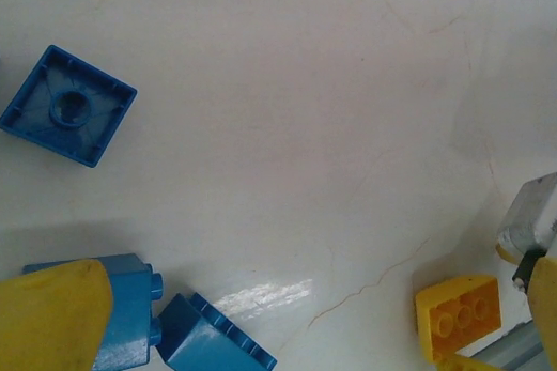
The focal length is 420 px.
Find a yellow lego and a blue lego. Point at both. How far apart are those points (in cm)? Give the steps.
Yellow lego: at (459, 309), depth ≈ 24.3 cm
Blue lego: at (70, 106), depth ≈ 14.5 cm
Gap in the image plane ≈ 20.5 cm
Depth gap = 24.3 - 14.5 = 9.8 cm
Total distance = sqrt(gap in the image plane^2 + depth gap^2) = sqrt(20.5^2 + 9.8^2) = 22.7 cm
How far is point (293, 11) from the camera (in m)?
0.219
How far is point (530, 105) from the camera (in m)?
0.335
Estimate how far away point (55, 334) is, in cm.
7.6
